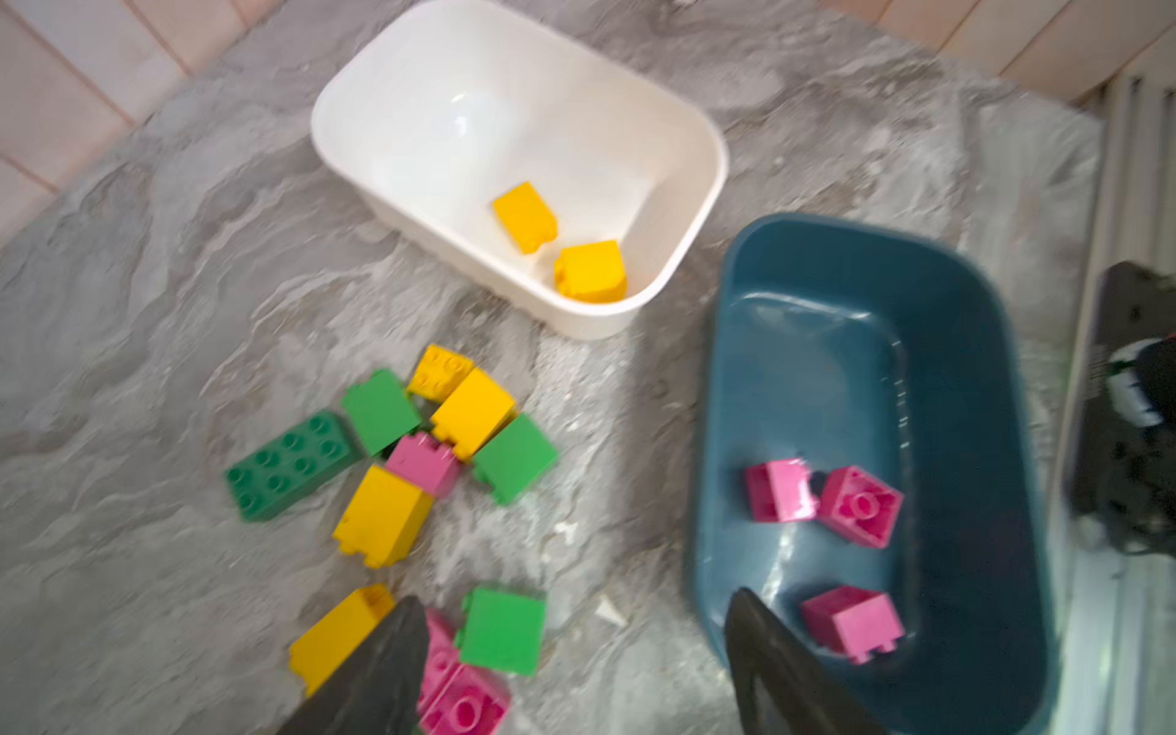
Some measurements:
1. Going left to right through the image, is the pink lego @ (851, 618) the first of the pink lego @ (851, 618) and the green brick @ (312, 452) you would count?
no
2. A curtain drawn sideways across the camera's view hides the pink lego @ (851, 618) sooner than the green brick @ (312, 452). Was it drawn from the right or left?
right
